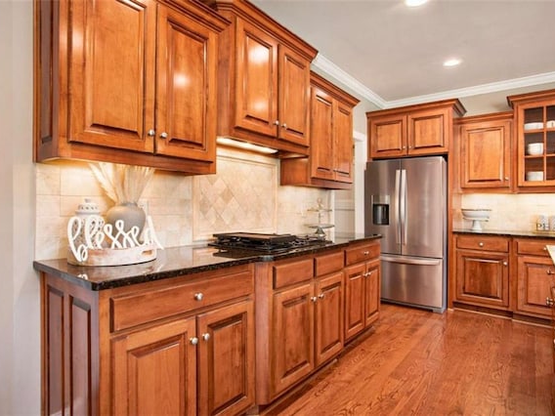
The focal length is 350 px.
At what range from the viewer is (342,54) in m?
3.45

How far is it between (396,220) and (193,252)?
9.48ft

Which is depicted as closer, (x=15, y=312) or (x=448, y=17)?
(x=15, y=312)

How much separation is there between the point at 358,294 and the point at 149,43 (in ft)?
7.61

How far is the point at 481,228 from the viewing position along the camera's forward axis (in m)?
4.29

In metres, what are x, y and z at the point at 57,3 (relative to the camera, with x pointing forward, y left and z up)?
(1.41, 0.91, 0.84)

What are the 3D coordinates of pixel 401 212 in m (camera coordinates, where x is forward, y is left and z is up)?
(4.15, -1.46, -0.05)

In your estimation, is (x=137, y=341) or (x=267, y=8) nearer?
(x=137, y=341)

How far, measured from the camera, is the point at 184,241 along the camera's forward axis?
2.25 meters

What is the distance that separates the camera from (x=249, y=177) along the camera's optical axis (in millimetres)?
2795

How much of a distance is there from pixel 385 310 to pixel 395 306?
238mm

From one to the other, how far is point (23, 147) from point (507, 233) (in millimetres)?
4264

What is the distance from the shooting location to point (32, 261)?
1.57 m

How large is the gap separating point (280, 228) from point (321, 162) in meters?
0.69

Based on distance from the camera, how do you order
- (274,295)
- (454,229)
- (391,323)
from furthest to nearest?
(454,229) > (391,323) > (274,295)

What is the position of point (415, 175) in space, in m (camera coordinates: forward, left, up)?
(4.06, -1.60, 0.38)

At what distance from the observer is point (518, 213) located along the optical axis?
4227mm

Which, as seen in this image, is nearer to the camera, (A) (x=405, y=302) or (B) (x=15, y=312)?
(B) (x=15, y=312)

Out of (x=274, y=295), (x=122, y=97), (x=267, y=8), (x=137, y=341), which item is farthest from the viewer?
(x=267, y=8)

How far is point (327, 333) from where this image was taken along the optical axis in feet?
8.03

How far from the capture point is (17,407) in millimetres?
1539

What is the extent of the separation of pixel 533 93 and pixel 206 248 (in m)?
3.87

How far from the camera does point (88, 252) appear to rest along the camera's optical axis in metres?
1.48
